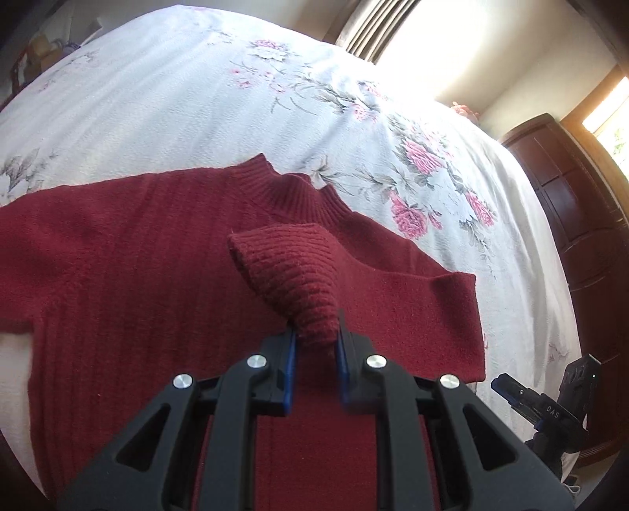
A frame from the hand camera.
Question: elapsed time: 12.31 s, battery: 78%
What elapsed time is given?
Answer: 12.31 s

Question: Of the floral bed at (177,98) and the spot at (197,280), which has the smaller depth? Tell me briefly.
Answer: Going with the spot at (197,280).

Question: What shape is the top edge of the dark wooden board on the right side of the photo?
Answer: Its top edge is curved like an arch.

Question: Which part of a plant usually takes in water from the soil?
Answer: The roots

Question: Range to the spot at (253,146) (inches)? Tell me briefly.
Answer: Roughly 12.2 inches.

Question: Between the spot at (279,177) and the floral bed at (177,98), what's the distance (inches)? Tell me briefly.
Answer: Straight line: 10.2 inches.

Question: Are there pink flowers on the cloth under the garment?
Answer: Yes, the cloth has pink flowers on it.

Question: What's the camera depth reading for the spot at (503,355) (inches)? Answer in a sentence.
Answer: The camera is 12.2 inches from the spot at (503,355).

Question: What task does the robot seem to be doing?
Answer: It seems to be folding a sweater by bringing a sleeve across its body.

